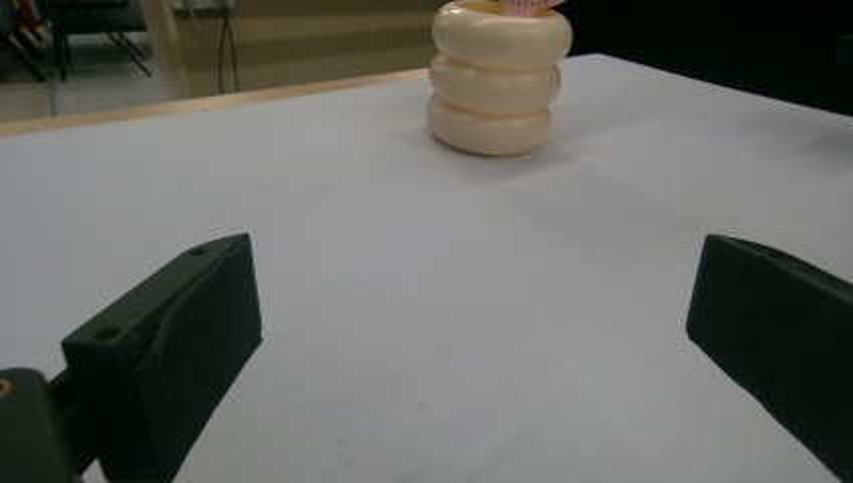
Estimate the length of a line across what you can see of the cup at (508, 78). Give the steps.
Physical size ~ 9.7 cm
Endpoints: (429, 72), (559, 83)
Apparent size = sqrt((559 - 429)**2 + (83 - 72)**2) = 130 px
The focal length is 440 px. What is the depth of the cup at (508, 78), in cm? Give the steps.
Distance from the camera = focal length * physical size / apparent size = 440 * 9.7 / 130 = 32.8 cm
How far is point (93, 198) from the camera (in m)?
0.26
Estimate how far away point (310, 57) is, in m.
1.51
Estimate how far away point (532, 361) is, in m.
0.18
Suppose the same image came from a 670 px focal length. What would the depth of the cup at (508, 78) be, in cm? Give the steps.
Distance from the camera = focal length * physical size / apparent size = 670 * 9.7 / 130 = 50.0 cm
